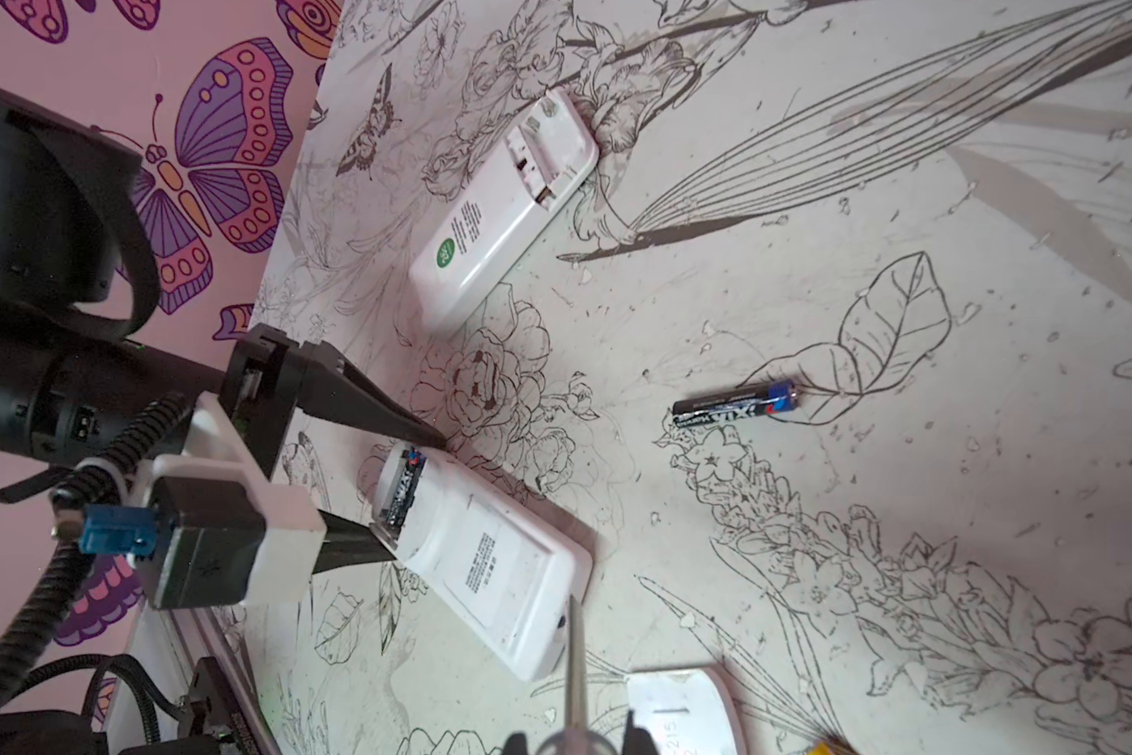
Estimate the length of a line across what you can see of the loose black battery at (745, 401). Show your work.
True size ≈ 4.4 cm
Endpoints: (670, 412), (797, 394)
Apparent size = √((797 - 670)² + (412 - 394)²) = 128 px
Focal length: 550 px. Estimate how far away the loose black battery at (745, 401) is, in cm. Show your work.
Depth = focal length × true size / apparent size = 550 × 4.4 / 128 = 18.9 cm
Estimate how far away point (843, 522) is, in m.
0.168
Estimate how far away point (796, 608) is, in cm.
17.2
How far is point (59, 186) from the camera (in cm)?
19.6
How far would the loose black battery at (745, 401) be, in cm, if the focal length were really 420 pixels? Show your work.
Depth = focal length × true size / apparent size = 420 × 4.4 / 128 = 14.4 cm
